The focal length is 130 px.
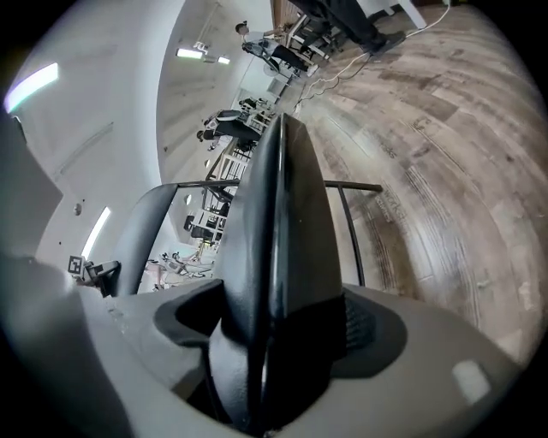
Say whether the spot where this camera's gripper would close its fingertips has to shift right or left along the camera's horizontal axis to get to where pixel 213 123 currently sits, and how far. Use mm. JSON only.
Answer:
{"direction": "left", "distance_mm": 1174}

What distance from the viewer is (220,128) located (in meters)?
2.059

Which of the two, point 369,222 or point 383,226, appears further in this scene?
point 369,222

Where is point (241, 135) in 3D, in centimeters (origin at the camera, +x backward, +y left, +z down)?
(-222.1, 67.4, -162.2)

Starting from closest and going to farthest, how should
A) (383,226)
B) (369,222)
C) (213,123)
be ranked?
(383,226), (369,222), (213,123)

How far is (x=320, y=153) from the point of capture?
77.0cm

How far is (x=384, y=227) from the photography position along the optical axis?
333mm

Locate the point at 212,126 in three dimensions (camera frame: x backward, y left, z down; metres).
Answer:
(-2.002, 1.216, -1.764)

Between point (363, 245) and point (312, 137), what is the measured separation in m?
0.921

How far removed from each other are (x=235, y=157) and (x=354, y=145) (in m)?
2.066

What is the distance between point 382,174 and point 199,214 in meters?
2.570

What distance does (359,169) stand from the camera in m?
0.474

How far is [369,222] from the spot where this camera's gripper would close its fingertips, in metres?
0.431

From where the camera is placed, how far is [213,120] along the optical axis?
6.226 feet

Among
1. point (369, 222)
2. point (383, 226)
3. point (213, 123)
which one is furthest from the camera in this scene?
point (213, 123)

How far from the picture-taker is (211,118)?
6.368ft

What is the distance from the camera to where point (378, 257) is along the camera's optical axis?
321mm

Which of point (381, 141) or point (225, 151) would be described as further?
point (225, 151)

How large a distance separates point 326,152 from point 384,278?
2.365ft

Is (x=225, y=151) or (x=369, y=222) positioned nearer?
(x=369, y=222)

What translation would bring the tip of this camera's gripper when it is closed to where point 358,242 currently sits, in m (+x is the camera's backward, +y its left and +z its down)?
(-0.295, -0.295, 0.033)

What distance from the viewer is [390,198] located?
33.2 cm

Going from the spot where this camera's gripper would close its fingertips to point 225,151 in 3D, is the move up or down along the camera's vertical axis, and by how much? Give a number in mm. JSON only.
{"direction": "up", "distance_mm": 1263}

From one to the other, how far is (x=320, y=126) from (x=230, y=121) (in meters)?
1.956

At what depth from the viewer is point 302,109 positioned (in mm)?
1360

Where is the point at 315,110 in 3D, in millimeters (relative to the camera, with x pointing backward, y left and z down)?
(-1015, -386, -1057)

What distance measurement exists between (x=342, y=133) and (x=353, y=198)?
1.457 ft
